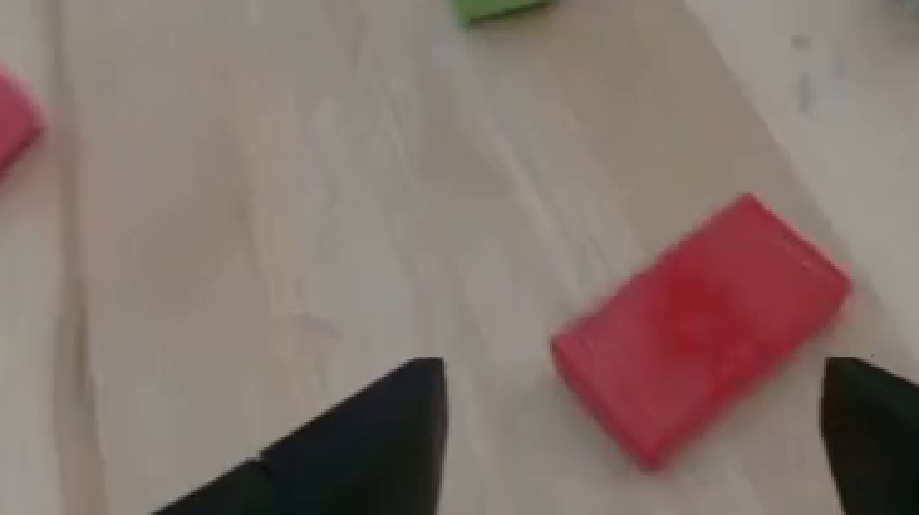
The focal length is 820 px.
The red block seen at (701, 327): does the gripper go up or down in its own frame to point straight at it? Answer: Down.
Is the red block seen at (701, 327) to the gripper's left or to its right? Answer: Right.
